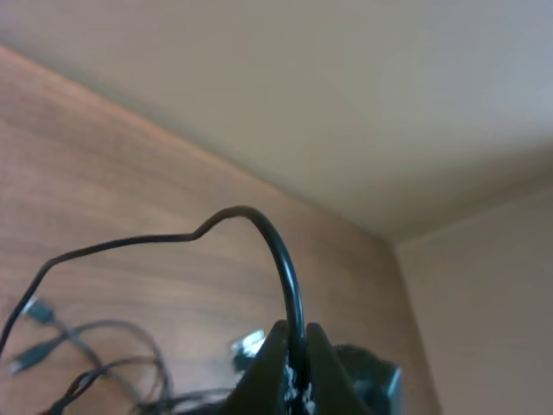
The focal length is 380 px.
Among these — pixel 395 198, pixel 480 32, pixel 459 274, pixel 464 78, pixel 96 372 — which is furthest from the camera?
pixel 459 274

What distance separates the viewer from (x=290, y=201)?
0.763 metres

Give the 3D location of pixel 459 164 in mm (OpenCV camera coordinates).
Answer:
(389, -92, 769)

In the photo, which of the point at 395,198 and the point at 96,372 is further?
the point at 395,198

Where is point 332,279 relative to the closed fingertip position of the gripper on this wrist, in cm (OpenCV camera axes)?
(10.9, 11.3, 66.2)

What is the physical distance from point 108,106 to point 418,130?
19.76 inches

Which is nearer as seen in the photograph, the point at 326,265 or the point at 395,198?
the point at 326,265

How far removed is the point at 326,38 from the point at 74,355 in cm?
45.0

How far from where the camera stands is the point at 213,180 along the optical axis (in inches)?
23.94

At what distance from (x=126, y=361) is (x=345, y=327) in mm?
441

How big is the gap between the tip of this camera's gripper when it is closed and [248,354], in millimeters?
267

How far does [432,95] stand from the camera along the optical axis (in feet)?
1.917

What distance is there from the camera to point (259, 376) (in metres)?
0.064

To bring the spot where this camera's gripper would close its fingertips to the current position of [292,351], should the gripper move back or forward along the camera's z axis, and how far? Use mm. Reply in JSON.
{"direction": "back", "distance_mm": 17}

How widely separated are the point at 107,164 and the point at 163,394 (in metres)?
0.273

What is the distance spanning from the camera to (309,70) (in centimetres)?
51.9

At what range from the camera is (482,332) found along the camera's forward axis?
0.879 m

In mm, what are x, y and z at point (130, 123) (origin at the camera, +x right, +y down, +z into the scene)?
(-199, -114, 525)

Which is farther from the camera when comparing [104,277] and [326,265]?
[326,265]

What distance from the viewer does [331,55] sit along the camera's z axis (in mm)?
502

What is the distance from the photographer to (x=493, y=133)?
0.687 metres

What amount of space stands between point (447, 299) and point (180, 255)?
2.508ft

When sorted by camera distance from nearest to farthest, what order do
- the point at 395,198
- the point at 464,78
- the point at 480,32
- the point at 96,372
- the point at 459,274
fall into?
the point at 96,372 → the point at 480,32 → the point at 464,78 → the point at 395,198 → the point at 459,274

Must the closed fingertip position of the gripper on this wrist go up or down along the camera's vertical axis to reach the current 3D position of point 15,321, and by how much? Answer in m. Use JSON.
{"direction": "down", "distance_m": 0.063}

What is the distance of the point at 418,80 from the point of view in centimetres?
55.4

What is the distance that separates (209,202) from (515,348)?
779 mm

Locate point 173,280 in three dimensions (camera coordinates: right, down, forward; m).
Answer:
(-0.126, 0.090, 0.467)
